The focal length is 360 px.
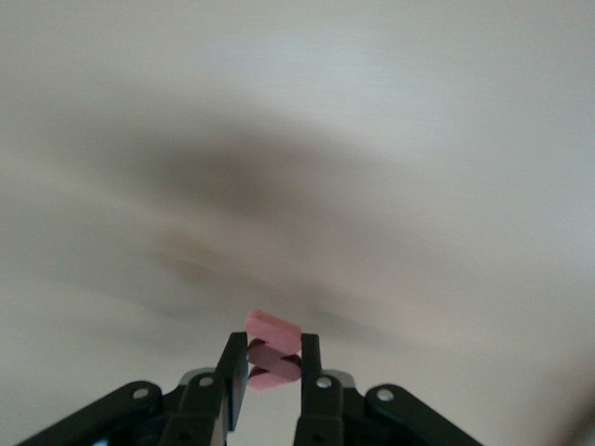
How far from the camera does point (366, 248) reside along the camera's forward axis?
18.6cm

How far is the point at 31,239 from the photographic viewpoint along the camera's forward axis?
181 millimetres

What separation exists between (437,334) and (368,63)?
14.7cm

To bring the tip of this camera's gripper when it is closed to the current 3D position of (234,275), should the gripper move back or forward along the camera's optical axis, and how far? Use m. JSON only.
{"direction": "forward", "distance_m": 0.025}

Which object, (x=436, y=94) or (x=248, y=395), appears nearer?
(x=436, y=94)

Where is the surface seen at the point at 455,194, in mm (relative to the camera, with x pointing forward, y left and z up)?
(179, -77, 15)

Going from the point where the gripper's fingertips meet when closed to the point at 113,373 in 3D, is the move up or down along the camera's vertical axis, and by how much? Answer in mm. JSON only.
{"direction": "down", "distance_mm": 25}

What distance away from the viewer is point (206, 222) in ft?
0.592

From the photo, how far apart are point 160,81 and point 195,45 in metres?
0.023

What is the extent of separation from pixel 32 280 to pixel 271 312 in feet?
0.416

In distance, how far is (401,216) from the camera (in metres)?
0.182

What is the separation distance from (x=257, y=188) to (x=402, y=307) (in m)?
0.101

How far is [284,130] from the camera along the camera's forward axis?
169mm

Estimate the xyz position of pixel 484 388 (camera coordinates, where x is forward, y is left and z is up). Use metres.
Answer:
(0.210, -0.109, -0.097)

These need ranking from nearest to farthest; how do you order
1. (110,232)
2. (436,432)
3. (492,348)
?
(436,432)
(110,232)
(492,348)

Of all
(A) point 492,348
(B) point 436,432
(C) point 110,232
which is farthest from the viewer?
(A) point 492,348

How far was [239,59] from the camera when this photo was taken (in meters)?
0.161

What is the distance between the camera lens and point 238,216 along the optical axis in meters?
0.180

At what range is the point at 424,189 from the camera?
0.584ft

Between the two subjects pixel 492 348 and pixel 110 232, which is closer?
pixel 110 232

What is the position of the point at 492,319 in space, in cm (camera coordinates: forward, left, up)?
(19.8, -10.7, -5.3)

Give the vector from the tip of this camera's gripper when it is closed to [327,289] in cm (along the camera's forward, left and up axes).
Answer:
(2.8, -2.6, 2.5)

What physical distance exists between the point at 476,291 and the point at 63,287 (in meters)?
0.221

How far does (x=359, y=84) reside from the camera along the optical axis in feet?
0.539

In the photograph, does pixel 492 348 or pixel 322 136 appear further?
pixel 492 348

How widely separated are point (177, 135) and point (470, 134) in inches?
5.50

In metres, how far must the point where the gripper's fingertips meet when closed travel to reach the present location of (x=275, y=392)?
0.058
